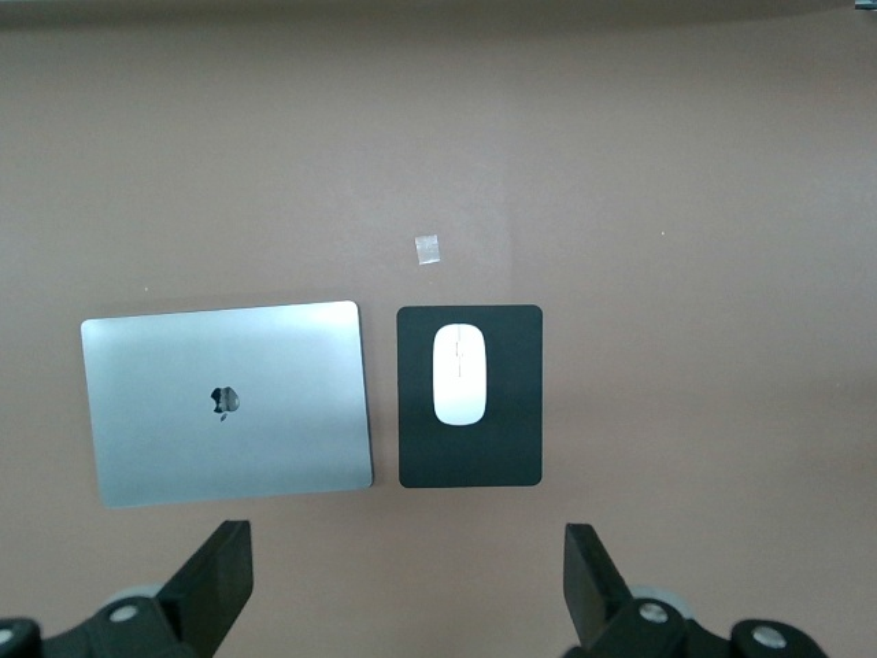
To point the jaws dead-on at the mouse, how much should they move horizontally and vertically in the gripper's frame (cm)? 2.7 centimetres to the right, 1.5 centimetres up
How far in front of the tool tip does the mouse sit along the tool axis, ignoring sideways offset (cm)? 43.7 centimetres
